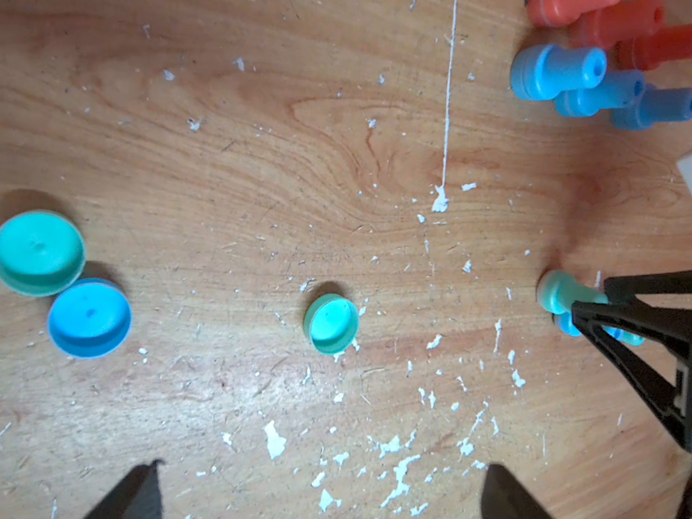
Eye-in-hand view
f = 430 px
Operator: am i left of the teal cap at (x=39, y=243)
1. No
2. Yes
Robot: 1
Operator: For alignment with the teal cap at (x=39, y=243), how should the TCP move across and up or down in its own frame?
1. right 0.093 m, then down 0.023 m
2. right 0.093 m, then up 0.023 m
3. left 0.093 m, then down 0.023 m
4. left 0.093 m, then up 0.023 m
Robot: 4
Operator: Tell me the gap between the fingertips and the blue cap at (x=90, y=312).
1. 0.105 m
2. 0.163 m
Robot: 1
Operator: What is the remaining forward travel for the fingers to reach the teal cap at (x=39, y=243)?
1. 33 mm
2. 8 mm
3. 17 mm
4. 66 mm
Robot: 4
